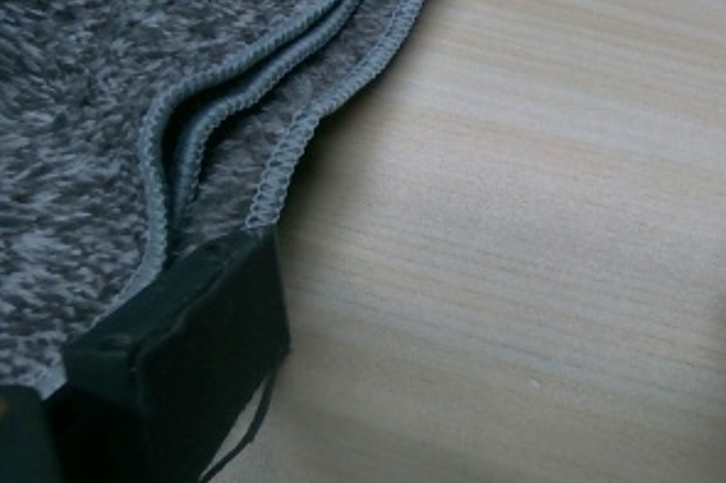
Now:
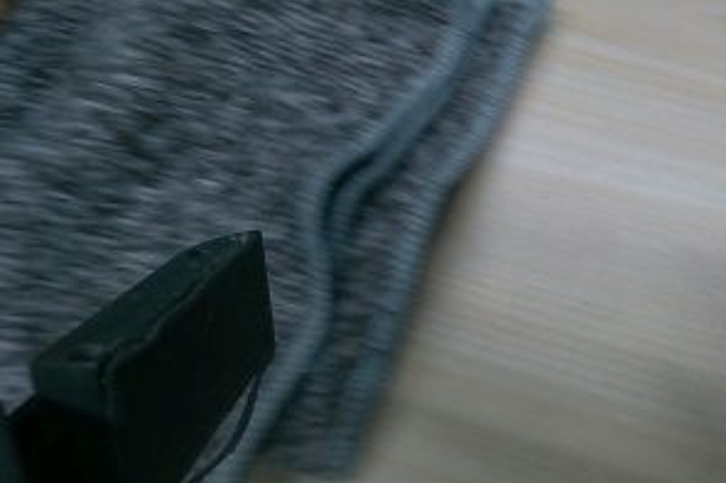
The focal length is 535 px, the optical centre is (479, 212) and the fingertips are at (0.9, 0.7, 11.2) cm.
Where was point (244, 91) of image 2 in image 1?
[93, 12]
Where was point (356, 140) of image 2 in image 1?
[218, 62]
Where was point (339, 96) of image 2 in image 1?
[210, 20]
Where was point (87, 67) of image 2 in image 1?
out of view
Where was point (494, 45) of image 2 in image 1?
out of view
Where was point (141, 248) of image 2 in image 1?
out of view
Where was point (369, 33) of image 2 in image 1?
out of view
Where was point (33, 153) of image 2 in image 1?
out of view
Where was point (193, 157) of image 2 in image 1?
[19, 84]
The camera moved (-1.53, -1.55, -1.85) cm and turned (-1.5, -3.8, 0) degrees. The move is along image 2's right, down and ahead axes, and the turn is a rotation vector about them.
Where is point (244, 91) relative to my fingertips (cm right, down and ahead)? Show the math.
Match in image 1: (93, 12)
Lens distortion: small
With the camera's turn undone = (93, 12) rotated by (1.5, 3.8, 0) degrees = (141, 5)
Disparity in x = 141 − 244 = -103 px
Pixels from centre = 141 − 479 = -338 px
Depth = (focal length × move right − pixels from centre × move ahead) / disparity = (535 × (-1.53) − (-338) × (-1.85)) / (-103) = (-818.55 − 625.3) / (-103) = -1443.85 / (-103) = 14.0 cm
Right of the camera = (x − centre x) × depth / focal length = (244 − 479) × 14.0 / 535 = -6.1 cm
Down from the camera = (y − centre y) × depth / focal length = (91 − 212) × 14.0 / 535 = -3.2 cm
Offset = (right, down, depth) − fingertips = (-6.1, -3.2, 14.0) − (0.9, 0.7, 11.2) = (-7.0, -3.9, 2.8) cm
Between the fingers? no
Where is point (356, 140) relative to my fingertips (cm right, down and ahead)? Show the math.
Match in image 1: (218, 62)
Lens distortion: small
With the camera's turn undone = (218, 62) rotated by (1.5, 3.8, 0) degrees = (259, 51)
Disparity in x = 259 − 356 = -97 px
Pixels from centre = 259 − 479 = -220 px
Depth = (focal length × move right − pixels from centre × move ahead) / disparity = (535 × (-1.53) − (-220) × (-1.85)) / (-97) = (-818.55 − 407) / (-97) = -1225.55 / (-97) = 12.6 cm
Right of the camera = (x − centre x) × depth / focal length = (356 − 479) × 12.6 / 535 = -2.9 cm
Down from the camera = (y − centre y) × depth / focal length = (140 − 212) × 12.6 / 535 = -1.7 cm
Offset = (right, down, depth) − fingertips = (-2.9, -1.7, 12.6) − (0.9, 0.7, 11.2) = (-3.8, -2.4, 1.4) cm
Between the fingers? no
